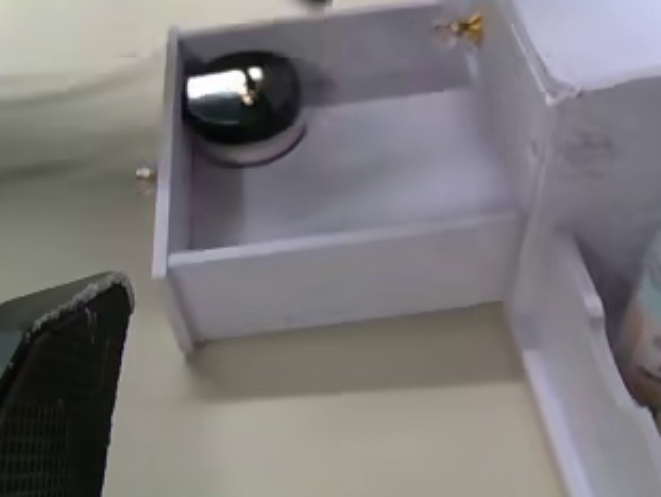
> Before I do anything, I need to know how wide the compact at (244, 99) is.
around 5.1 cm
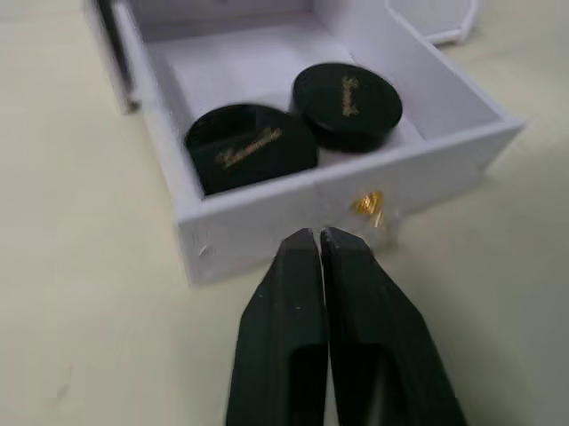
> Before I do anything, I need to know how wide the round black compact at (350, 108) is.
around 5.2 cm
